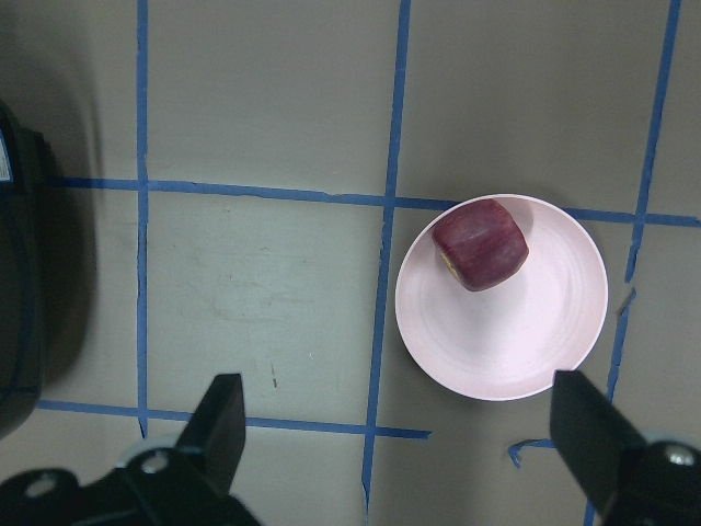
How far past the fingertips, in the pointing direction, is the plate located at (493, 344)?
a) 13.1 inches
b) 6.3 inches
a
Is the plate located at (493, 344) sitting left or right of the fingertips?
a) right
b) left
a
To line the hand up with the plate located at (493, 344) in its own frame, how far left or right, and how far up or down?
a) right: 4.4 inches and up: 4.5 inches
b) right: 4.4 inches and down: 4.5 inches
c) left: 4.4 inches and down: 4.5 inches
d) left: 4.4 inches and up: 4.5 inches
b
